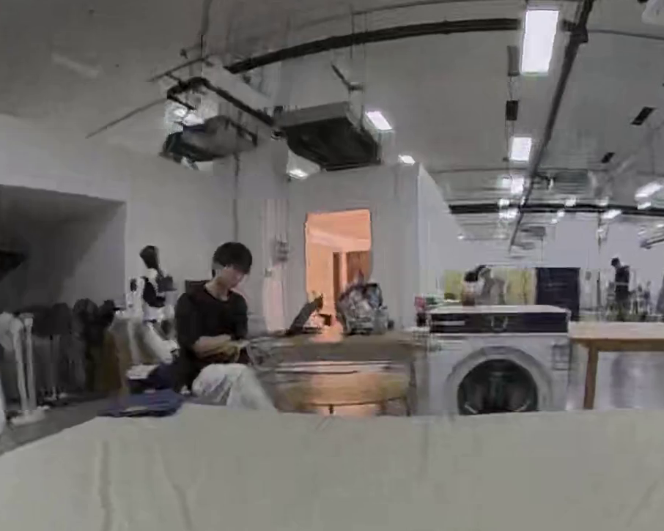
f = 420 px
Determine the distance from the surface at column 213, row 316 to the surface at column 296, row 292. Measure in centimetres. ~501.4cm
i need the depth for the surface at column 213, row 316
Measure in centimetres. ~213.0cm
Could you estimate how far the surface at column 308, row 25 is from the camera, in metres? ~5.995m
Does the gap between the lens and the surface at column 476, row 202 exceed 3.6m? yes
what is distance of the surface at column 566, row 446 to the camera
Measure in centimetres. ~74.8cm
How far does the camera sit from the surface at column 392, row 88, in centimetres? ~808.5cm
